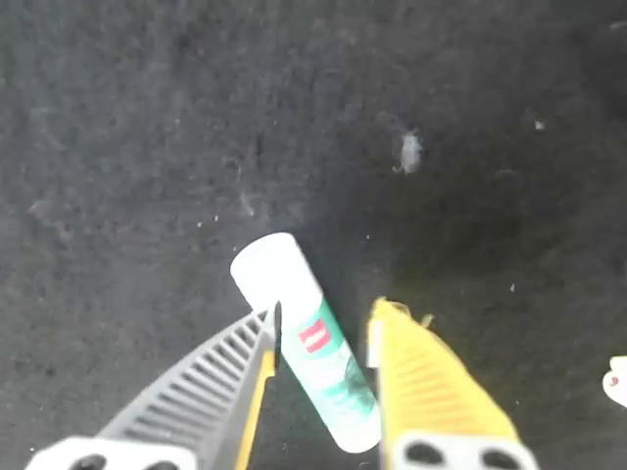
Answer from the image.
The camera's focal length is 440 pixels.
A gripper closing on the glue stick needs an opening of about 2.3 centimeters.
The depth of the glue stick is 14.4 centimeters.
